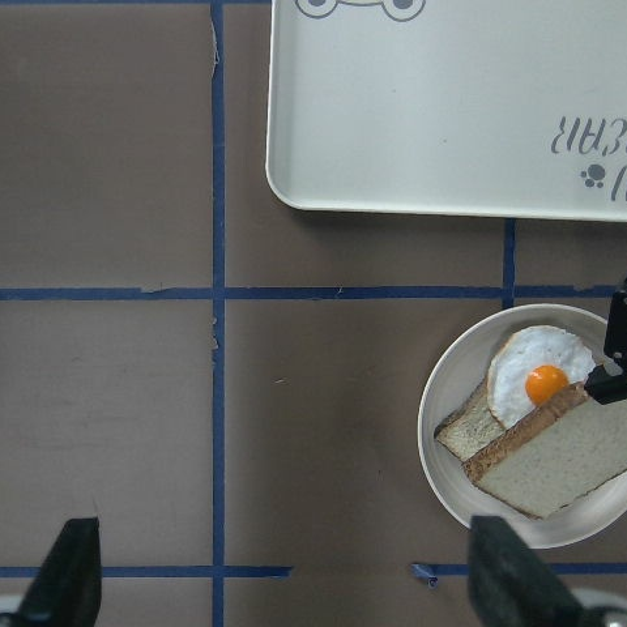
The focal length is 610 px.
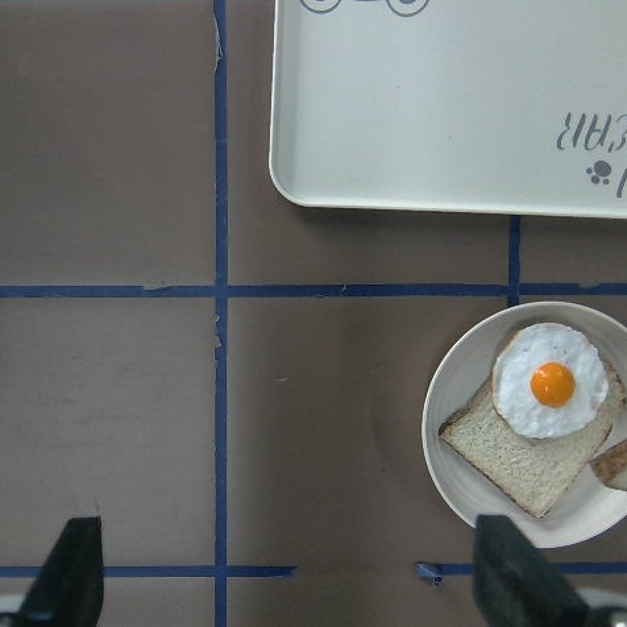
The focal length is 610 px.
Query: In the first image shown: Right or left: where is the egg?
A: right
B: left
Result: A
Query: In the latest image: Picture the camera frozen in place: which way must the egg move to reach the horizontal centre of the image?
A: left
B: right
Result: A
